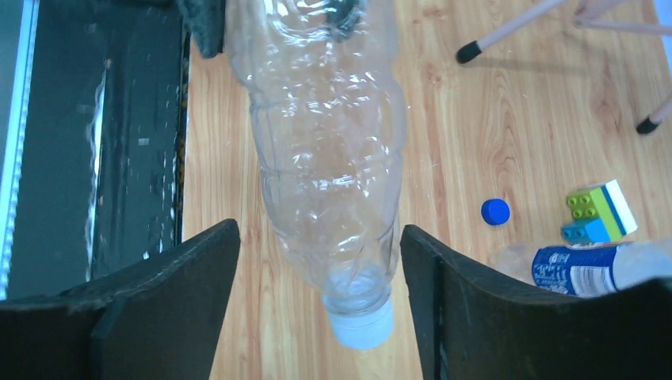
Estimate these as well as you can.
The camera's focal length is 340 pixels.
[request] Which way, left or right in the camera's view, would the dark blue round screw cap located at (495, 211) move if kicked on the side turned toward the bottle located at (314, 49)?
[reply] right
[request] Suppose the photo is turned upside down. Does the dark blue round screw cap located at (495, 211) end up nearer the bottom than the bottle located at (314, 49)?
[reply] no
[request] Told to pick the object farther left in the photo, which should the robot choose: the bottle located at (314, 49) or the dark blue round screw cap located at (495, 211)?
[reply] the bottle
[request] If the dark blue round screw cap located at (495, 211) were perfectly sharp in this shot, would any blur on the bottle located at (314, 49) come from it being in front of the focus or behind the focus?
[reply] in front of the focus
